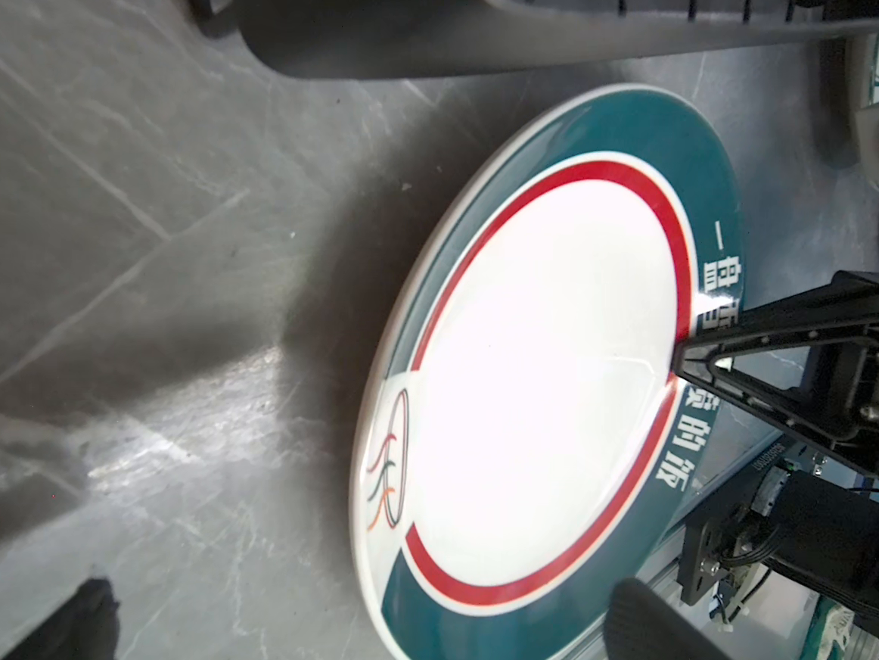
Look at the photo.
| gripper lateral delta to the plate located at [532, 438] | Right 0.065 m. |
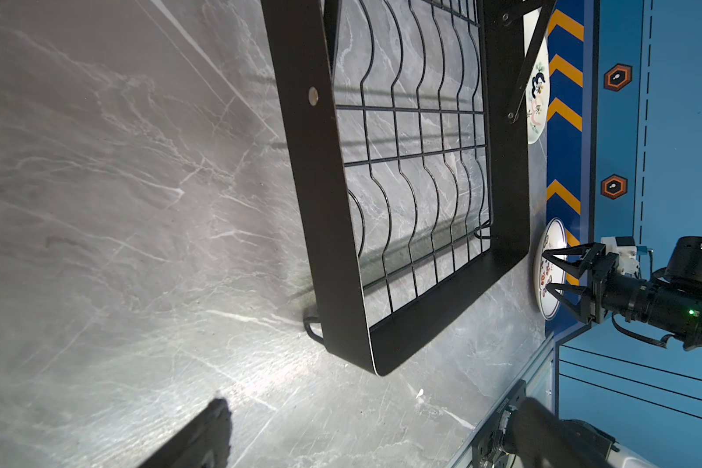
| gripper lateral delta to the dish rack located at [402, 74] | Right 0.029 m. |
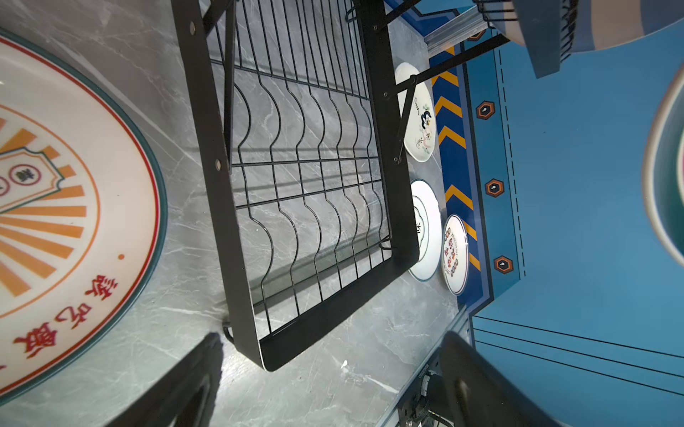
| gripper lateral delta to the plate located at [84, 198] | Left 0.175 m. |
